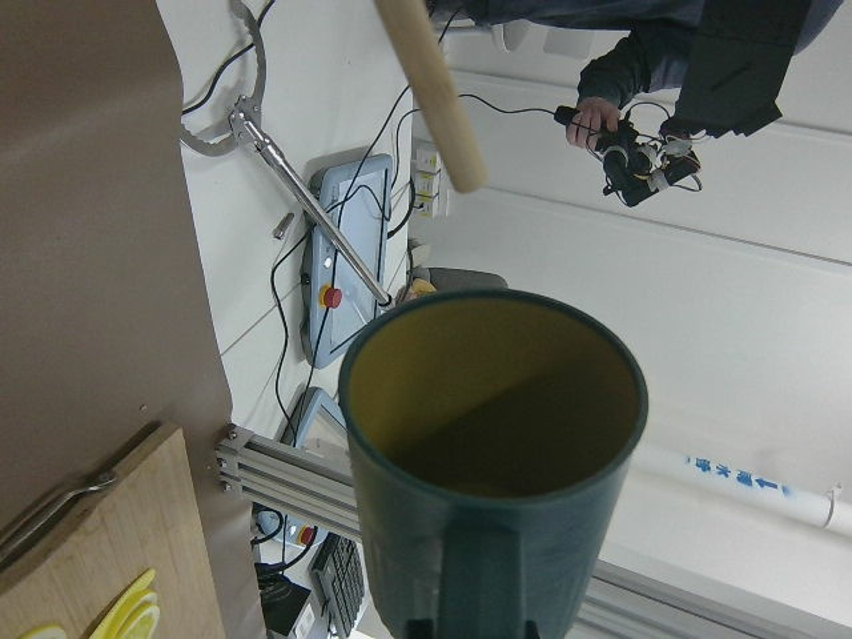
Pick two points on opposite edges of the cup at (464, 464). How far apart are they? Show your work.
Physical span ≈ 6.2 cm
Endpoints: (352, 464), (626, 464)
Apparent span = 626 − 352 = 274 px
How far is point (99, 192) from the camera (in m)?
0.369
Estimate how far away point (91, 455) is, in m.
0.431
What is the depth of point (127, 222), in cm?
39.7
